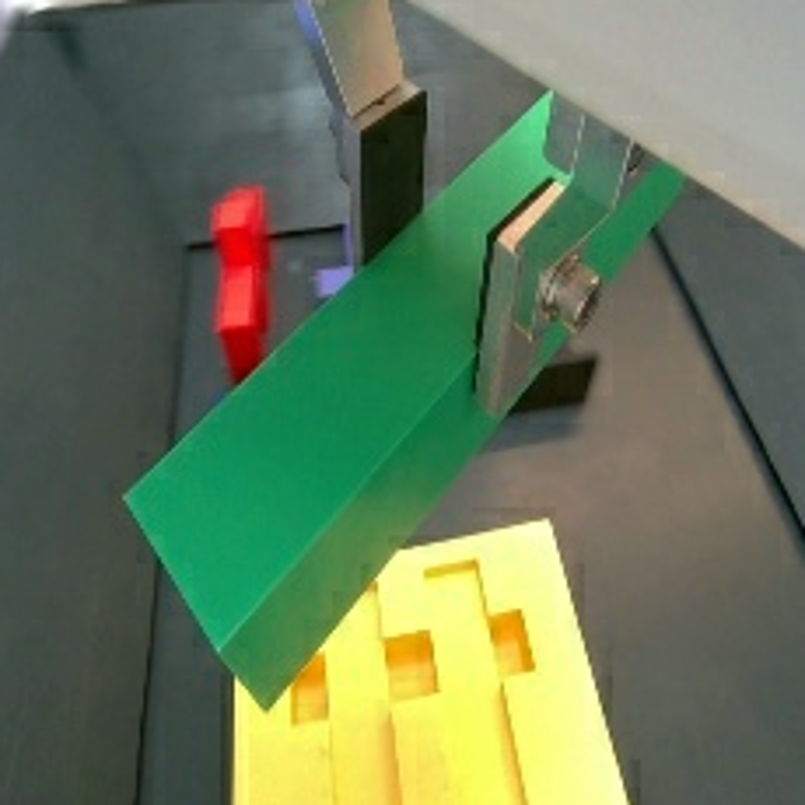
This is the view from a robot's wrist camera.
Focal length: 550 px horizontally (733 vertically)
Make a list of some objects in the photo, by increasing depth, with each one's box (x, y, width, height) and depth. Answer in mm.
- red plastic block: [214, 189, 59, 196]; 495 mm
- purple plastic block: [315, 266, 39, 32]; 561 mm

